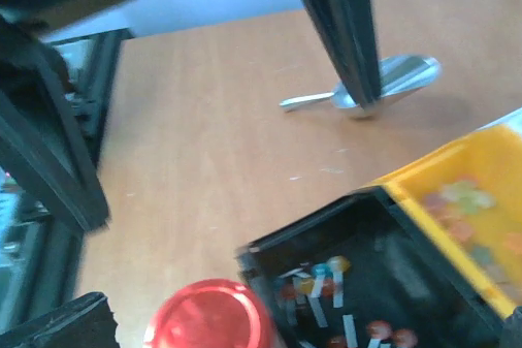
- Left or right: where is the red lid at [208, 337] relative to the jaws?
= left
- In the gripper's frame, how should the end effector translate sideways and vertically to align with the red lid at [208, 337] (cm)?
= 5.1 to the left, 8.5 down
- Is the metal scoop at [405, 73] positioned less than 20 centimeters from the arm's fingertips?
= no
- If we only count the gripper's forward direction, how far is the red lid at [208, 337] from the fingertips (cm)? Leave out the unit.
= 7.4
